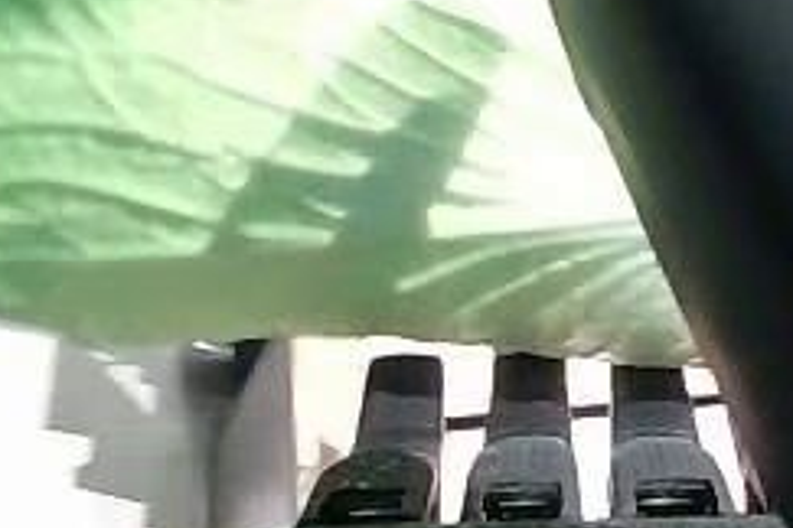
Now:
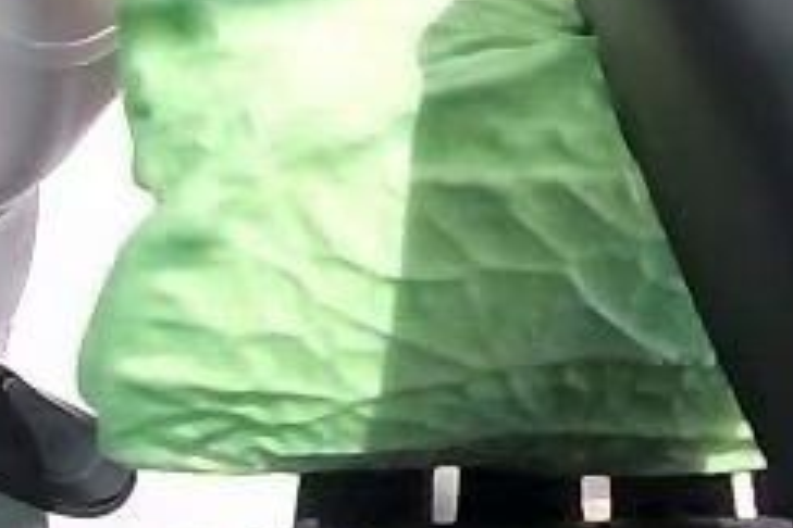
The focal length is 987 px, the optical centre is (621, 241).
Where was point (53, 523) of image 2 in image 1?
out of view
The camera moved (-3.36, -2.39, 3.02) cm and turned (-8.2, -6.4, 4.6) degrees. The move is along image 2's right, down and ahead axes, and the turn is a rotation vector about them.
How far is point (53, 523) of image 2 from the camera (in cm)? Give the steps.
In image 1: out of view, so can't triangulate
Depth ≈ 67.7 cm
